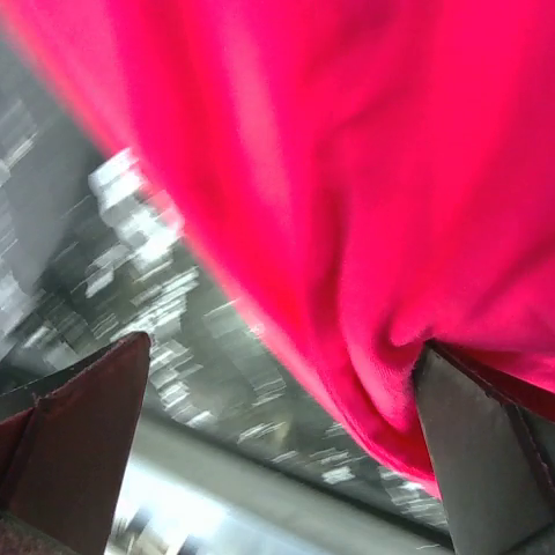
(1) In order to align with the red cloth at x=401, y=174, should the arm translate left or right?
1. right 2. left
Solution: 1.
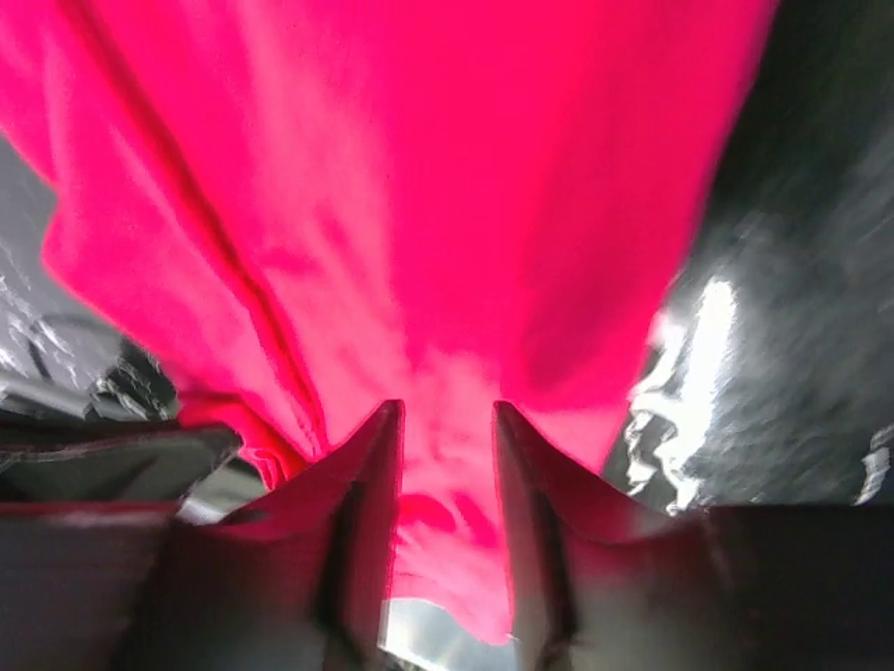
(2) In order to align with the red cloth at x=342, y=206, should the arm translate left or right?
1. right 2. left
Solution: 2.
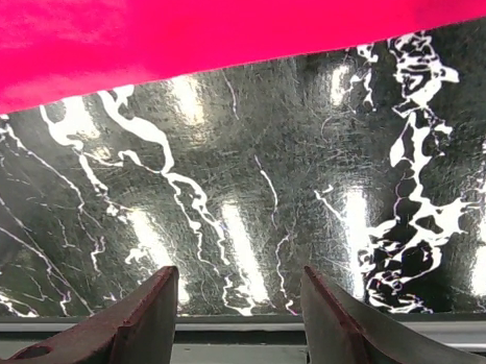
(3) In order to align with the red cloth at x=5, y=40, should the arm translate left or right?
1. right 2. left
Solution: 2.
